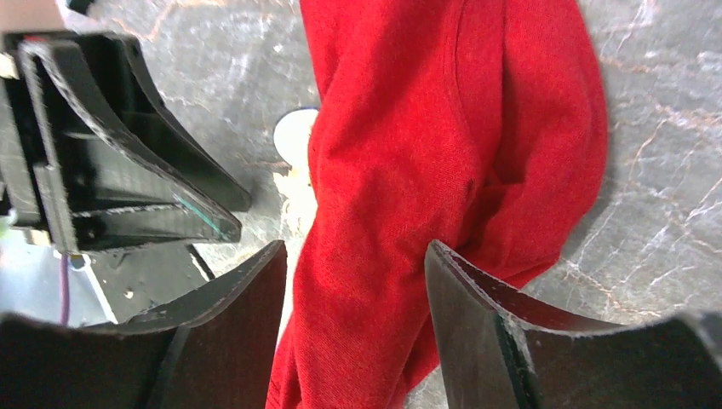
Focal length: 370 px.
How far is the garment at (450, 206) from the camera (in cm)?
15.4
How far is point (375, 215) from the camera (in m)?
0.158
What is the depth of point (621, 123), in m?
0.145
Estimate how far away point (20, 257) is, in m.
0.471
